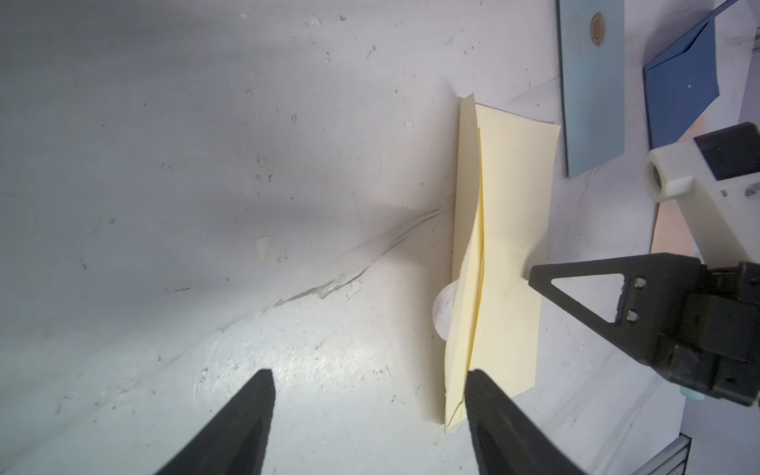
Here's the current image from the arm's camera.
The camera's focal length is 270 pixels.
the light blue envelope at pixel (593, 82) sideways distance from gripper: right by 20.2 centimeters
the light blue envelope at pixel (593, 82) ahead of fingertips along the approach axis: 21.5 centimeters
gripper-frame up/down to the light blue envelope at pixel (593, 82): up by 9.4 centimeters
